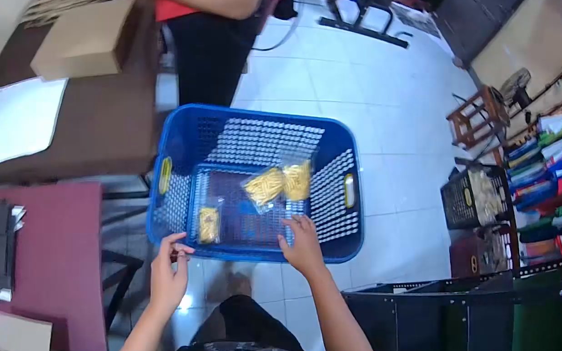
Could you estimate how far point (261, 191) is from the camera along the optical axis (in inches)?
38.52

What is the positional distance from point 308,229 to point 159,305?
0.35 m

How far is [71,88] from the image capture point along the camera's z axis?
25.55 inches

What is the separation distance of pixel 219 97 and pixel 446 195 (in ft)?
5.59

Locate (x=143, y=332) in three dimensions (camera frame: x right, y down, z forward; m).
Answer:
(-0.213, 0.255, 0.357)

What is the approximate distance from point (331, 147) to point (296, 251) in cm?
46.2

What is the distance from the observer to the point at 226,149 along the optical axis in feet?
3.19

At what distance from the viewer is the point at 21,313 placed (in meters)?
0.43

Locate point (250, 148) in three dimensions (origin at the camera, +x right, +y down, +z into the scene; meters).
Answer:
(-0.106, -0.096, 0.968)

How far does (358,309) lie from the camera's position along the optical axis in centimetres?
109.1

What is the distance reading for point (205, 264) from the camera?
133.9 cm

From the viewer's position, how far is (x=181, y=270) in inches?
16.88

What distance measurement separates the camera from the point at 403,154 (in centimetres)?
202.4

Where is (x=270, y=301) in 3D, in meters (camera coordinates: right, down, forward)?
(-0.035, 0.629, 1.293)

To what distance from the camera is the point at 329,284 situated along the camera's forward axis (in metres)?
0.52
